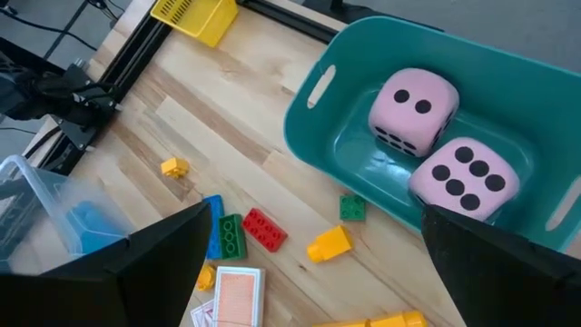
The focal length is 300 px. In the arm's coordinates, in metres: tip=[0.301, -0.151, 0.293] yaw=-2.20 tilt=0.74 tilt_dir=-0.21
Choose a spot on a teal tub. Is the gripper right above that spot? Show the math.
Teal tub: pixel (519, 113)
Going straight down, the gripper lands at: (381, 245)
Error right in the picture ≈ 0.163 m
Error up in the picture ≈ 0.137 m
Picture right, in the arm's axes = (cos(yaw), sin(yaw)) = (cos(-2.20), sin(-2.20)) = (-0.589, -0.808)
Picture up, in the arm's axes = (-sin(yaw), cos(yaw)) = (0.808, -0.589)
Move = error right × picture right + error up × picture up = 0.163 × (-0.589, -0.808) + 0.137 × (0.808, -0.589) = (0.015, -0.212) m
New position = tip + move = (0.301, -0.151) + (0.015, -0.212) = (0.316, -0.363) m
Length of the move = √(0.015² + (-0.212)²) = 0.213 m
Lined up (within 0.02 m)? 0.213 ≥ 0.02, so no
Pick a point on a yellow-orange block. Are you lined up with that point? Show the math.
Yellow-orange block: pixel (333, 243)
Going straight down, the gripper lands at: (381, 245)
Error right in the picture ≈ -0.056 m
Error up in the picture ≈ 0.001 m
Picture right, in the arm's axes = (cos(yaw), sin(yaw)) = (cos(-2.20), sin(-2.20)) = (-0.589, -0.808)
Picture up, in the arm's axes = (-sin(yaw), cos(yaw)) = (0.808, -0.589)
Move = error right × picture right + error up × picture up = -0.056 × (-0.589, -0.808) + 0.001 × (0.808, -0.589) = (0.034, 0.045) m
New position = tip + move = (0.301, -0.151) + (0.034, 0.045) = (0.335, -0.106) m
Length of the move = √(0.034² + 0.045²) = 0.056 m
Lined up (within 0.02 m)? 0.056 ≥ 0.02, so no
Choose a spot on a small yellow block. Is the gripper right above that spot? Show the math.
Small yellow block: pixel (176, 166)
Going straight down, the gripper lands at: (381, 245)
Error right in the picture ≈ -0.320 m
Error up in the picture ≈ 0.130 m
Picture right, in the arm's axes = (cos(yaw), sin(yaw)) = (cos(-2.20), sin(-2.20)) = (-0.589, -0.808)
Picture up, in the arm's axes = (-sin(yaw), cos(yaw)) = (0.808, -0.589)
Move = error right × picture right + error up × picture up = -0.320 × (-0.589, -0.808) + 0.130 × (0.808, -0.589) = (0.294, 0.182) m
New position = tip + move = (0.301, -0.151) + (0.294, 0.182) = (0.595, 0.031) m
Length of the move = √(0.294² + 0.182²) = 0.346 m
Lined up (within 0.02 m)? 0.346 ≥ 0.02, so no
